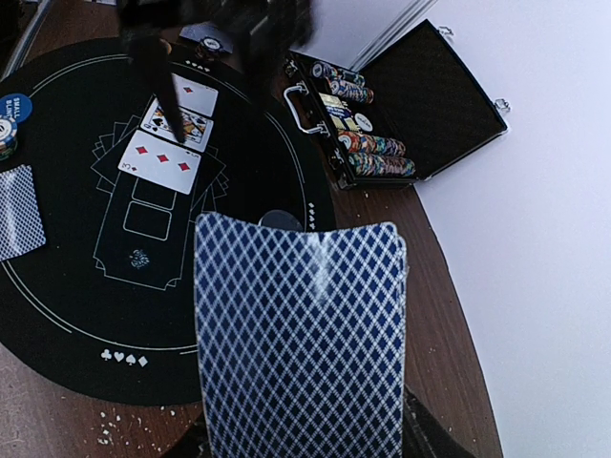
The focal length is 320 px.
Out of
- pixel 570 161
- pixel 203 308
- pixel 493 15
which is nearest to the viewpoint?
pixel 203 308

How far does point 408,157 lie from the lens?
629mm

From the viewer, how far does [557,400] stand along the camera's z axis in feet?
1.34

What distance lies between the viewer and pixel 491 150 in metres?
0.54

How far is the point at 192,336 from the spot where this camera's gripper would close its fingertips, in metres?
0.21

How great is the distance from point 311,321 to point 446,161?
0.59 meters

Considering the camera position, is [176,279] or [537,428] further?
[537,428]

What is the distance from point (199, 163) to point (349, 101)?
387 mm

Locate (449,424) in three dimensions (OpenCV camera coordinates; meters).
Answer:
(0.218, 0.309, 0.409)

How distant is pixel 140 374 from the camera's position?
0.23 m

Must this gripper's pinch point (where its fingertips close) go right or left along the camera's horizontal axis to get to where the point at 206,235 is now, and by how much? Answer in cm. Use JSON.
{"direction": "left", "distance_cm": 2.5}

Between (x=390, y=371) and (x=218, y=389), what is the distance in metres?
0.04

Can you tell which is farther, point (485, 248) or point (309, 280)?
point (485, 248)

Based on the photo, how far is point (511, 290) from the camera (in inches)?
19.83

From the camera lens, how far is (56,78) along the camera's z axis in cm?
28.0

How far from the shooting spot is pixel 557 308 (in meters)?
0.43

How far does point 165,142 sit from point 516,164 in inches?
22.33

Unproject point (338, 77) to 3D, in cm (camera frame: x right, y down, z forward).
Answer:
(5.8, -30.2, 61.2)

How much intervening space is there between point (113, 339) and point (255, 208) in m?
0.22

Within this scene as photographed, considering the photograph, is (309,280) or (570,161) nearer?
(309,280)

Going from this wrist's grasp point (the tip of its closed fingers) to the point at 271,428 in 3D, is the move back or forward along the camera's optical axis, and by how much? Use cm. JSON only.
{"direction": "back", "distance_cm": 2.7}

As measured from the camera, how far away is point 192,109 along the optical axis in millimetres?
387

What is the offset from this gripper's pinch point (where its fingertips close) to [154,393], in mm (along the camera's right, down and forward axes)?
(-132, 86, 134)

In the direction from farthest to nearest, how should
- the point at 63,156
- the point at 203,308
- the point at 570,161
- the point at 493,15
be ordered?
the point at 493,15 → the point at 570,161 → the point at 63,156 → the point at 203,308

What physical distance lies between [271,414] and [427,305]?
0.49 m

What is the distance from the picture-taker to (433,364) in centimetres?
45.0

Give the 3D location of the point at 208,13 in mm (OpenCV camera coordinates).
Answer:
(-61, -129, 161)
